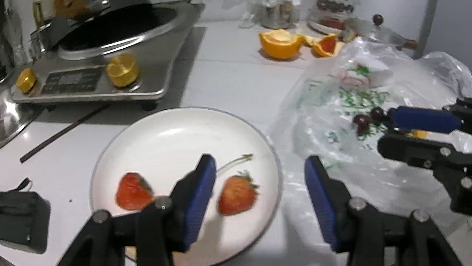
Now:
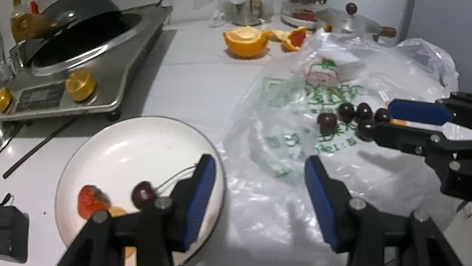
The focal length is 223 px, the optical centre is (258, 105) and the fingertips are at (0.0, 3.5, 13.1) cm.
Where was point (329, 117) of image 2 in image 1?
[364, 119]
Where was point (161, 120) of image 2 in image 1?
[208, 111]
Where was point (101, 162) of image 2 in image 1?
[144, 150]
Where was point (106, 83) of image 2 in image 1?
[150, 71]
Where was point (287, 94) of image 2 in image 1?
[323, 95]
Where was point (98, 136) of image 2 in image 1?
[140, 123]
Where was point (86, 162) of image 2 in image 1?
[127, 149]
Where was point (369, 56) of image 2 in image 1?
[397, 65]
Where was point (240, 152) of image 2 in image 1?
[285, 147]
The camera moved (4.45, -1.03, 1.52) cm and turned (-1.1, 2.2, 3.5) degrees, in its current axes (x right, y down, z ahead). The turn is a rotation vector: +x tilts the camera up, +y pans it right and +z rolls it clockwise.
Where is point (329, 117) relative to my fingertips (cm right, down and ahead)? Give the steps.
Match in image 1: (364, 119)
Lens distortion: too large to triangulate
Depth ≈ 26.5 cm
Right of the camera ≈ 8.8 cm
Down from the camera ≈ 1.6 cm
Offset = (right, down, depth) - fingertips = (8.8, 1.6, 26.5) - (0.0, 3.5, 13.1) = (8.8, -1.9, 13.4) cm
Between the fingers? no
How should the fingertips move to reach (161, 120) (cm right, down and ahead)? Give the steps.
Match in image 1: (208, 111)
Lens distortion: too large to triangulate
Depth ≈ 23.6 cm
Right of the camera ≈ -11.1 cm
Down from the camera ≈ 1.7 cm
Offset = (right, down, depth) - fingertips = (-11.1, 1.7, 23.6) - (0.0, 3.5, 13.1) = (-11.1, -1.8, 10.5) cm
Between the fingers? no
